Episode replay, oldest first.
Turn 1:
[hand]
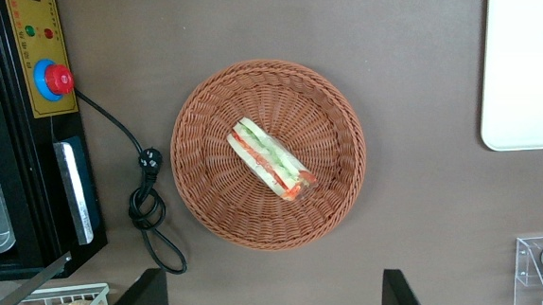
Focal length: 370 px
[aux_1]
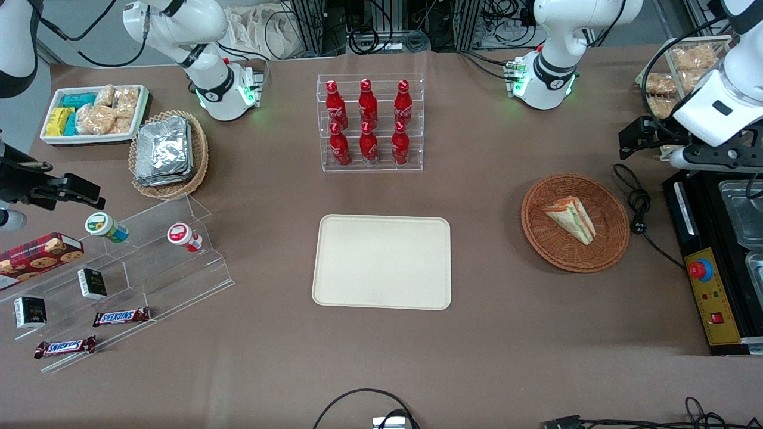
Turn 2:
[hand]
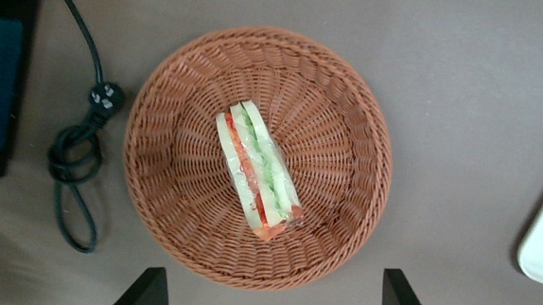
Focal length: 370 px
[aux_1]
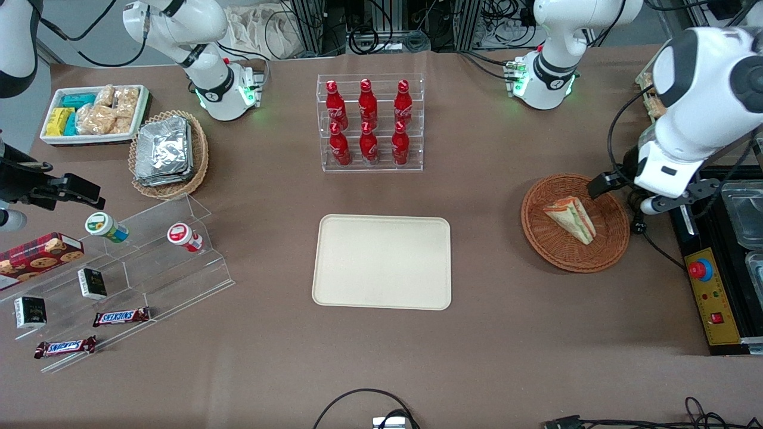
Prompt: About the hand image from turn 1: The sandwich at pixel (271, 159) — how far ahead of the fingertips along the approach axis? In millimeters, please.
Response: 345 mm

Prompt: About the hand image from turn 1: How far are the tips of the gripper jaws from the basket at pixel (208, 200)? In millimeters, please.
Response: 449 mm

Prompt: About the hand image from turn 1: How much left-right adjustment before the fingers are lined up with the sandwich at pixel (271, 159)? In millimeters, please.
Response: left: 33 mm

